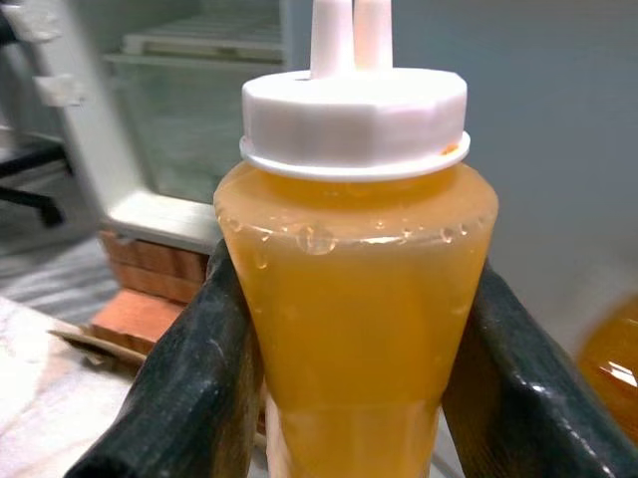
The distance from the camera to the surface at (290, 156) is 60 millimetres.
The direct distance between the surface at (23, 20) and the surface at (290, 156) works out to 557 millimetres.
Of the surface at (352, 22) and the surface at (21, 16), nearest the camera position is the surface at (352, 22).
